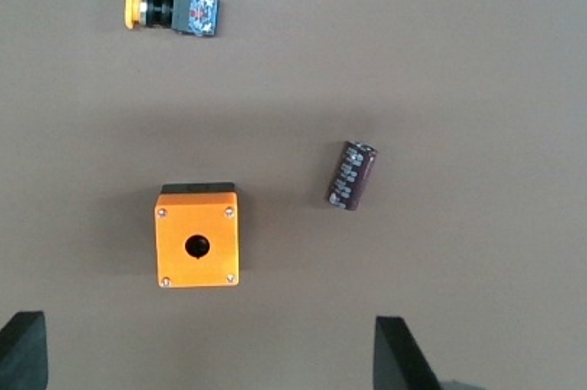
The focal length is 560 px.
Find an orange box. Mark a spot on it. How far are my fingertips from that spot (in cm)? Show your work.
Where the fingertips would meet: pixel (215, 329), depth ~ 16.4 cm
Orange box: pixel (195, 214), depth ~ 48.8 cm
Forward = object depth - fingertip depth = 48.8 - 16.4 = 32.4 cm
Right of the fingertips ~ -3.8 cm
Down from the fingertips ~ 1.7 cm
Distance = sqrt(forward**2 + right**2 + down**2) = sqrt(32.4**2 + (-3.8)**2 + 1.7**2) = 32.7 cm
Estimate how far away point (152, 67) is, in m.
0.519
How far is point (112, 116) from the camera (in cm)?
52.7
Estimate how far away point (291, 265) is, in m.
0.569
